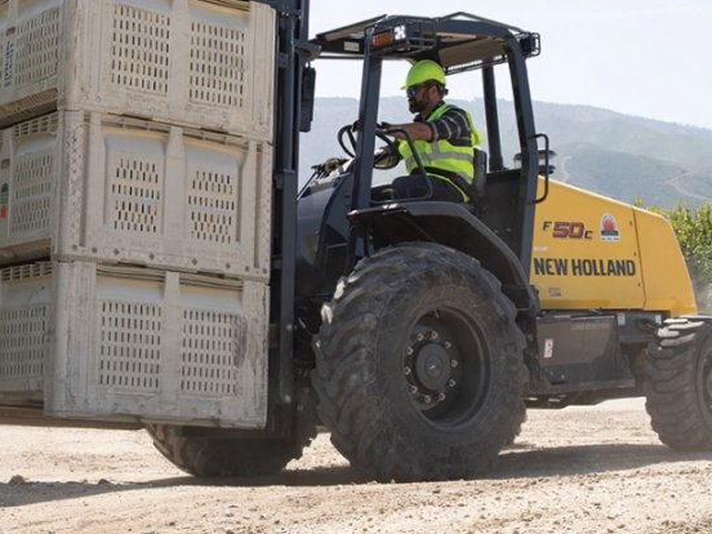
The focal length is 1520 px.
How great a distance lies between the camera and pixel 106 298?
826 cm

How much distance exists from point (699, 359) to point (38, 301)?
5907 millimetres

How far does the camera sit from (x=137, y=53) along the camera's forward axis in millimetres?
8447

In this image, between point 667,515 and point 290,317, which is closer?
point 667,515

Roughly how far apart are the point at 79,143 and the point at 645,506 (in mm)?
3518

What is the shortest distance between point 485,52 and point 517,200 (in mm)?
1117

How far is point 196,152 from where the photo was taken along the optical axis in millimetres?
8717

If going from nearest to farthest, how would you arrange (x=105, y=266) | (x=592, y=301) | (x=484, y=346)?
1. (x=105, y=266)
2. (x=484, y=346)
3. (x=592, y=301)

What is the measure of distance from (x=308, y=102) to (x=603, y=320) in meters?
3.06

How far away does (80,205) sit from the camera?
8.16 metres

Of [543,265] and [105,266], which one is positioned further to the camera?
[543,265]

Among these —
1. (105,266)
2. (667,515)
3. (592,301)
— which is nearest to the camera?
(667,515)

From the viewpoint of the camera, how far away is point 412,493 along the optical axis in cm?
732

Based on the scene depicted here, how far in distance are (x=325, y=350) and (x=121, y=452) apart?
17.6 ft

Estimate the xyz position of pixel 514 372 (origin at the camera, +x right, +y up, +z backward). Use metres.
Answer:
(0.99, -0.66, -9.85)

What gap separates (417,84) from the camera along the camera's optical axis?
10525 mm

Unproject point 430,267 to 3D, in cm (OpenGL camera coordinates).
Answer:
(44, 0, -932)

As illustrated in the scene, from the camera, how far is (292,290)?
30.7 feet

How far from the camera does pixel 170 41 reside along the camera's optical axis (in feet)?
28.1

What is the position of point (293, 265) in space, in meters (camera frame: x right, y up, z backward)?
(-0.39, 0.01, -9.40)

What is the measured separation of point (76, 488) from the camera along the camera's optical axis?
852 cm

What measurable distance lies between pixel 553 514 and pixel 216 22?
12.1ft
